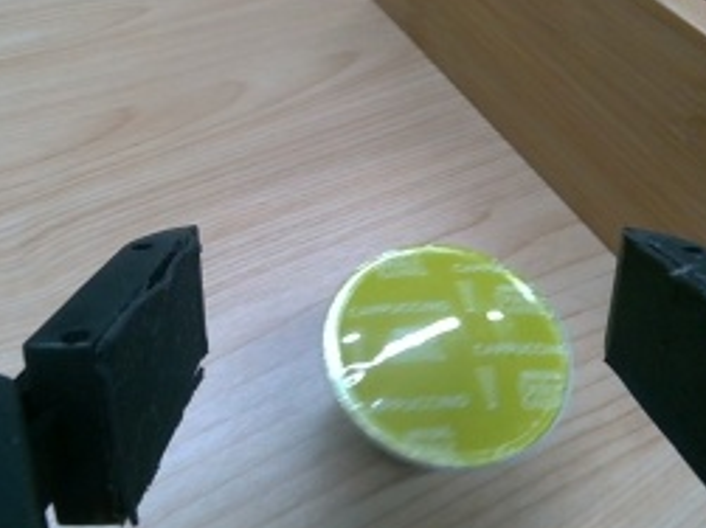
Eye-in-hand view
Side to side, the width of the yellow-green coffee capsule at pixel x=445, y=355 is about 51 millimeters.
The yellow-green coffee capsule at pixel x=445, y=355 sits 128 millimeters from the camera.
